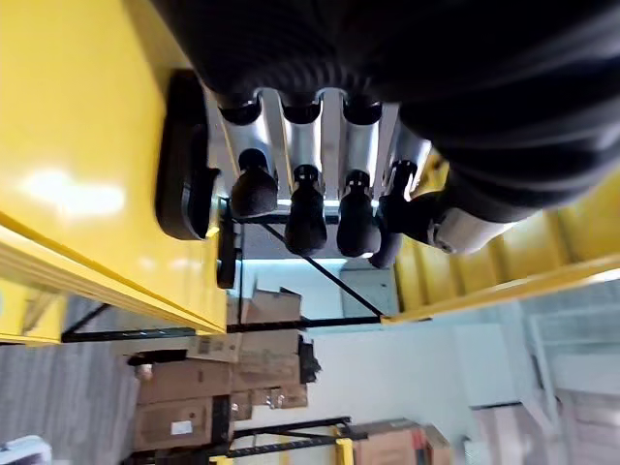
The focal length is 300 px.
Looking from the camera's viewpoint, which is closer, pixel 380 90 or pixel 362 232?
pixel 380 90

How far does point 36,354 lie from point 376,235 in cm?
138.4

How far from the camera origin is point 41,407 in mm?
1050

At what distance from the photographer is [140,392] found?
5.827 feet

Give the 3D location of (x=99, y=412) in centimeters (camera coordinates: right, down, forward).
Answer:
(-101.3, 76.2, 142.5)

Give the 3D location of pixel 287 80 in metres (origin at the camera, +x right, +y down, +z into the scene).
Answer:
(-0.008, -0.045, 0.082)

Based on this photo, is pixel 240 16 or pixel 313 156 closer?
pixel 240 16

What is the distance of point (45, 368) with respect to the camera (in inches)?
42.62

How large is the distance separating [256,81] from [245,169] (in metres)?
0.046

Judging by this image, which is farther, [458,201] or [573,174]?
[458,201]

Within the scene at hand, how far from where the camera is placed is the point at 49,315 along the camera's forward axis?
852 mm

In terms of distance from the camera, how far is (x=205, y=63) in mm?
79

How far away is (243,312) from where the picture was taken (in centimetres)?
169.1

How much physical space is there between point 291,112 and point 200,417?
2.072 metres

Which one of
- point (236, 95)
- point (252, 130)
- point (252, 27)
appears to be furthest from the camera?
point (252, 130)

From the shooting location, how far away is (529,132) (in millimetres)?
65

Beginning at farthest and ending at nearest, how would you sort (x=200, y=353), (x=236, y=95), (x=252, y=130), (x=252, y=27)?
(x=200, y=353), (x=252, y=130), (x=236, y=95), (x=252, y=27)

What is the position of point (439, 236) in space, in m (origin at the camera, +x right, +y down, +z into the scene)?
(0.052, -0.005, 0.127)

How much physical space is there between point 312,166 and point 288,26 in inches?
3.08

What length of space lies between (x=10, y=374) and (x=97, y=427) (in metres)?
0.653

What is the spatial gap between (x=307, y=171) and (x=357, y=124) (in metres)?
0.033

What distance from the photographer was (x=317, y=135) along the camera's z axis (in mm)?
127

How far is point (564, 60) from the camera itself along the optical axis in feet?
0.176
